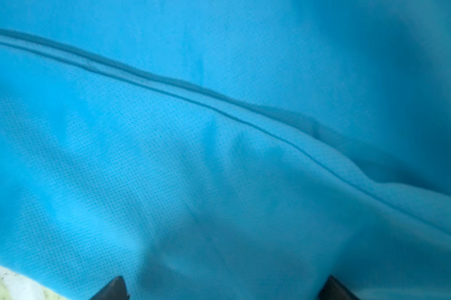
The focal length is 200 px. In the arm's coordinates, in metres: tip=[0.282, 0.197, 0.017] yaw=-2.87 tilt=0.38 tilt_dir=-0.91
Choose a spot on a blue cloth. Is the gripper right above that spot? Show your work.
Blue cloth: pixel (295, 151)
Going straight down, the gripper lands at: (224, 283)
Gap right in the picture ≈ 0.030 m
Gap up in the picture ≈ 0.061 m
Picture right, in the arm's axes = (cos(yaw), sin(yaw)) = (cos(-2.87), sin(-2.87)) = (-0.963, -0.268)
Picture up, in the arm's axes = (-sin(yaw), cos(yaw)) = (0.268, -0.963)
Move = gap right * picture right + gap up * picture up = 0.030 * (-0.963, -0.268) + 0.061 * (0.268, -0.963) = (-0.013, -0.067) m
Goal = tip + move = (0.282, 0.197) + (-0.013, -0.067) = (0.269, 0.130) m
Distance to move = sqrt((-0.013)^2 + (-0.067)^2) = 0.068 m
Lined up (within 0.02 m)? 0.068 >= 0.02, so no
